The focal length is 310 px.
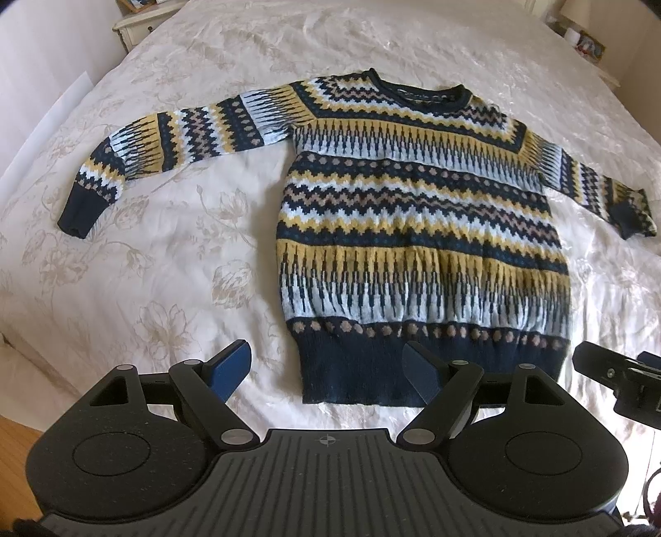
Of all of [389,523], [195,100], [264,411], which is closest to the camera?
[389,523]

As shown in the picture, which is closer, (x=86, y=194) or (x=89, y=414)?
(x=89, y=414)

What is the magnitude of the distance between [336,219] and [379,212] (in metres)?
0.051

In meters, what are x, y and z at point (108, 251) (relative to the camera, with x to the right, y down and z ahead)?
(-0.278, -0.032, 0.319)

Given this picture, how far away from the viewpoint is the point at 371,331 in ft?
0.982

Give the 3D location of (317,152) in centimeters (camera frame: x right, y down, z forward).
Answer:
(-1.2, -16.4, 38.4)

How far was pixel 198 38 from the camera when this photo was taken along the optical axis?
560 mm

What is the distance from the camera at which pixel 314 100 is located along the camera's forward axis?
430mm

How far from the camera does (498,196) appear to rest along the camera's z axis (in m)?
0.371

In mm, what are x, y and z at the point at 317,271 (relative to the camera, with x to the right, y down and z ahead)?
(-9, -6, 321)

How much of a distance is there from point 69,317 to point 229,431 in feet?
1.205

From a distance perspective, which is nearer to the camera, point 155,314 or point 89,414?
point 89,414

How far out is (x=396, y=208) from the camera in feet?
1.127

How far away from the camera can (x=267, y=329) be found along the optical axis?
0.990 ft

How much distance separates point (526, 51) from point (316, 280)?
0.957 m

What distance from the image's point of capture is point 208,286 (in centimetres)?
31.4

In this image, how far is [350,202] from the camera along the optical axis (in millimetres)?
356

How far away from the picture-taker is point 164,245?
1.080 ft

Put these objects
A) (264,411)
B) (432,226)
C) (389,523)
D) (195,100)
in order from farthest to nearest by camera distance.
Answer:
(195,100) > (432,226) > (264,411) > (389,523)

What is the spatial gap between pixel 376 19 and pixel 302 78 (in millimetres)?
406

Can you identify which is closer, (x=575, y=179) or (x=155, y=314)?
(x=155, y=314)

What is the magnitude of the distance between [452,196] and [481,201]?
0.134 feet

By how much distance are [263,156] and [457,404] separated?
39.0 centimetres
